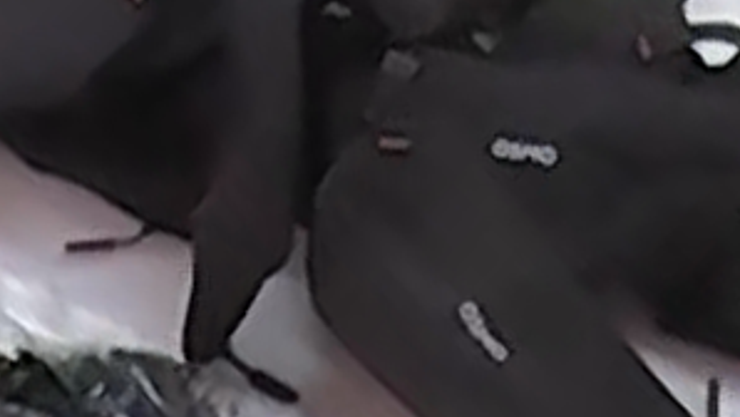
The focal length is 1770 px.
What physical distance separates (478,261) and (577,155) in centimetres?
7.3

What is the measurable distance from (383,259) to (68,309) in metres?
0.145

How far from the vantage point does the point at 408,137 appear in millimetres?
732

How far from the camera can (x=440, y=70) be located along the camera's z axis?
0.753m

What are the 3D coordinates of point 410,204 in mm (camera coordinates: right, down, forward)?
(17, -1, 727)

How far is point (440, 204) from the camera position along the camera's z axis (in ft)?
2.396

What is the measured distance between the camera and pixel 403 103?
0.737 m

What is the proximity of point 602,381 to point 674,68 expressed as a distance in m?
0.160

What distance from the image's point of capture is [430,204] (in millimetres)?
730

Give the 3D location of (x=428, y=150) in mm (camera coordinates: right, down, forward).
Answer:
(24, -24, 735)

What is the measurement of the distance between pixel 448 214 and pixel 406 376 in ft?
0.227

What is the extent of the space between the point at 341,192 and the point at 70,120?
166 millimetres

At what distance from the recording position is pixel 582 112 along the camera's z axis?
2.523 ft

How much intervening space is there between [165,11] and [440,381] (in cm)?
22.7

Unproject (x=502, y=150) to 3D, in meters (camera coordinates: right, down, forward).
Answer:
(0.055, -0.024, 0.748)

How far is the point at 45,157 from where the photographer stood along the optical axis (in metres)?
0.839

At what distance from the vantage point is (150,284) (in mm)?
803

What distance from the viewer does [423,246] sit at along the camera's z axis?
0.725 m
